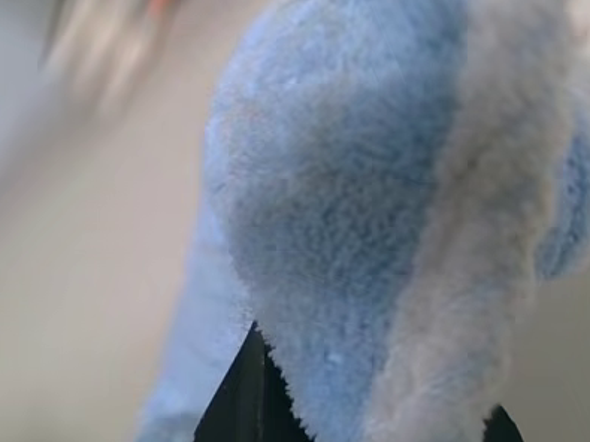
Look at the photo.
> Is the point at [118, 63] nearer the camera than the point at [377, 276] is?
no
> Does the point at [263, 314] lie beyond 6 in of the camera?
no
